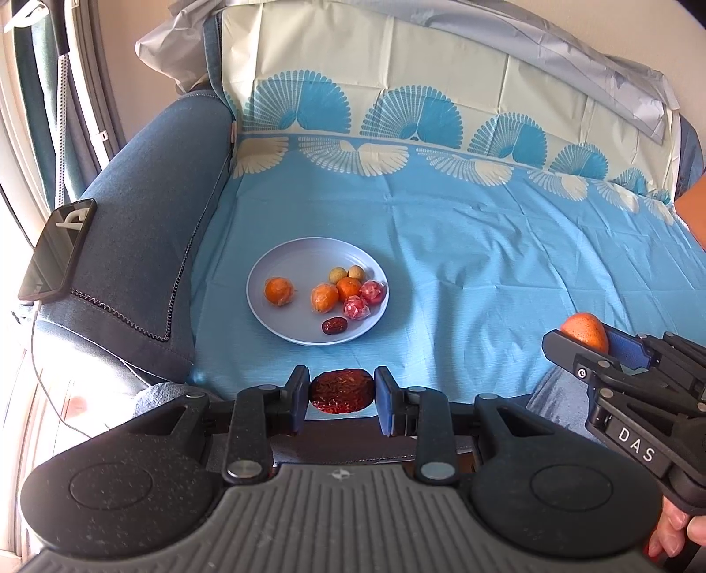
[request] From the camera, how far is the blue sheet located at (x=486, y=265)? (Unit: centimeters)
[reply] Around 53.4 centimeters.
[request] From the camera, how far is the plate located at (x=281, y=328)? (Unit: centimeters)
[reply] Around 41.7 centimeters.
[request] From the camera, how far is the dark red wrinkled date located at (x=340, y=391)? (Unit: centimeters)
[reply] Around 13.4 centimeters.
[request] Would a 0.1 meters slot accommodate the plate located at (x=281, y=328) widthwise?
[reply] No.
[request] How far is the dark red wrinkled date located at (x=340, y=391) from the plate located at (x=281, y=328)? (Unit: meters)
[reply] Around 0.293 meters.
